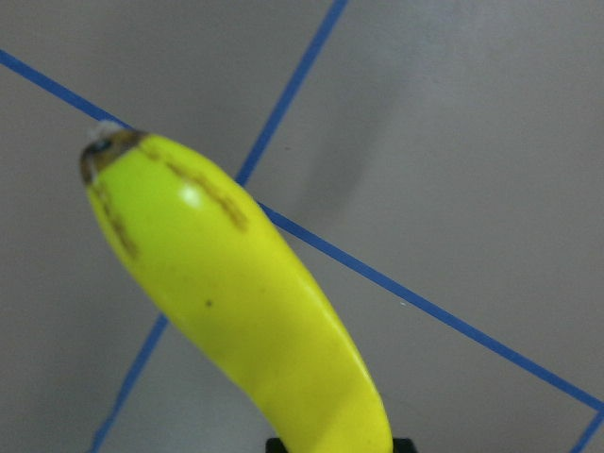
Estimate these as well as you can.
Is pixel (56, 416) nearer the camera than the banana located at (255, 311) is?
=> Nope
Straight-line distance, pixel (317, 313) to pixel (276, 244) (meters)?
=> 0.022
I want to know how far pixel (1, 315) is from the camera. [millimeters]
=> 387
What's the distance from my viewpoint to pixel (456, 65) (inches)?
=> 14.3
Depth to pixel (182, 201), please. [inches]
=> 4.3
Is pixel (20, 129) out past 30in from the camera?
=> Nope
